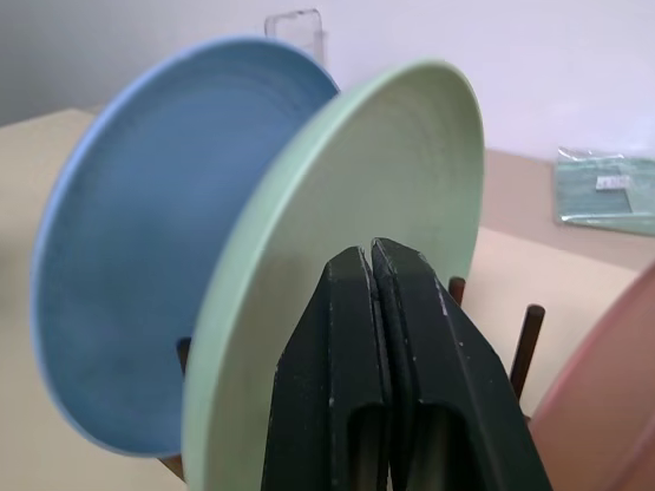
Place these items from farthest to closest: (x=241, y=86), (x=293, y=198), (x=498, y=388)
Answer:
(x=241, y=86) → (x=293, y=198) → (x=498, y=388)

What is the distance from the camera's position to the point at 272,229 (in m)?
0.096

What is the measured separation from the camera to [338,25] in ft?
2.179

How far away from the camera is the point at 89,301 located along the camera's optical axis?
6.70 inches

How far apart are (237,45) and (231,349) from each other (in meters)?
0.138

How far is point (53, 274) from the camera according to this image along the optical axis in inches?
6.07

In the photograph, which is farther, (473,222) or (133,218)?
(473,222)

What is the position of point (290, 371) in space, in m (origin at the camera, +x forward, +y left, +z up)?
(0.064, 0.005, -0.017)

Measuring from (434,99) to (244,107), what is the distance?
0.296 feet

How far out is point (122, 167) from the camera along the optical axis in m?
0.166

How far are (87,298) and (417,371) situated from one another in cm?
14.7

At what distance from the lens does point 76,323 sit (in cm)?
16.7

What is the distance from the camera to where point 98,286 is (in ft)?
0.565

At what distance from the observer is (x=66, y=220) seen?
0.152m

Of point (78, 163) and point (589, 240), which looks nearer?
point (78, 163)

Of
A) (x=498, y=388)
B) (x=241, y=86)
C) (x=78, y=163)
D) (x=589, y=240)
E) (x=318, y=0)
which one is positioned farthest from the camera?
(x=318, y=0)

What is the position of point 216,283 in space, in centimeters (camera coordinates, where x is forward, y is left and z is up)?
(9.9, 2.4, -0.8)

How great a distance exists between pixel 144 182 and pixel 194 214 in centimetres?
2.9

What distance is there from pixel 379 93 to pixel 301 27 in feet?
2.117

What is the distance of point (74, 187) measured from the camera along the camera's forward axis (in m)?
0.150

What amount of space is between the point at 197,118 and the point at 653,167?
52.4cm

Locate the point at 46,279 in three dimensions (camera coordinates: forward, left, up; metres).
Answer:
(0.152, 0.093, -0.011)

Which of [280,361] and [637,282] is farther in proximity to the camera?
[637,282]
